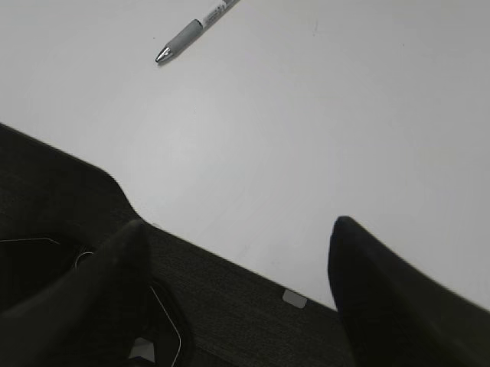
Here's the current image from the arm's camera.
### How far is the grey-gripped pen @ (188, 34) in front of your fingers, counting only the direction they point? I need it in m. Leave out the unit.
0.261

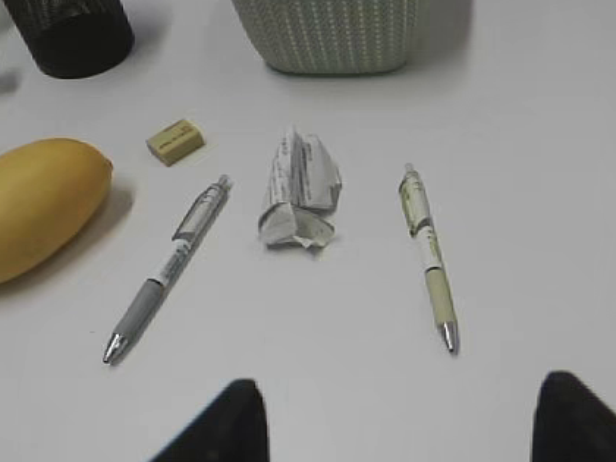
### How far is the waste paper @ (299, 192) in front of your fingers, counting only the direction they point? I need it in m. Leave out the unit.
0.321

